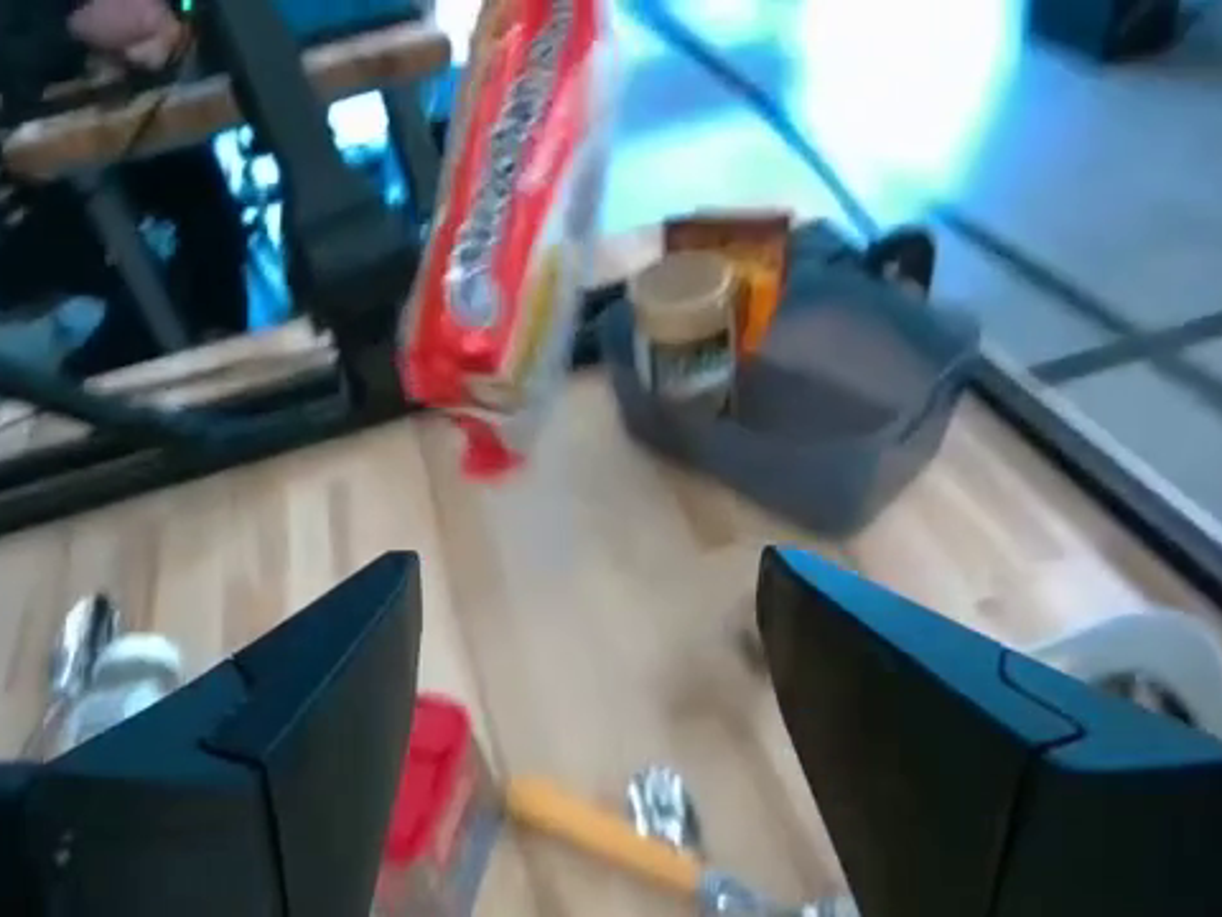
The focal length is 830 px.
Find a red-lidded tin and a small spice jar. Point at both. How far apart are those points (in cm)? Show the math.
Red-lidded tin: pixel (449, 811), depth: about 31.7 cm
Small spice jar: pixel (681, 291), depth: about 49.2 cm
Gap across the image: about 26.2 cm
Depth gap = 49.2 - 31.7 = 17.5 cm
Distance = sqrt(gap across the image^2 + depth gap^2) = sqrt(26.2^2 + 17.5^2) = 31.5 cm
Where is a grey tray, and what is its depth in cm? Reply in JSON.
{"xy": [846, 411], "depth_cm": 50.5}
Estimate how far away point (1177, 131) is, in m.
2.410
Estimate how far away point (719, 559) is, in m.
0.469
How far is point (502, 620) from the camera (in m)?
0.463
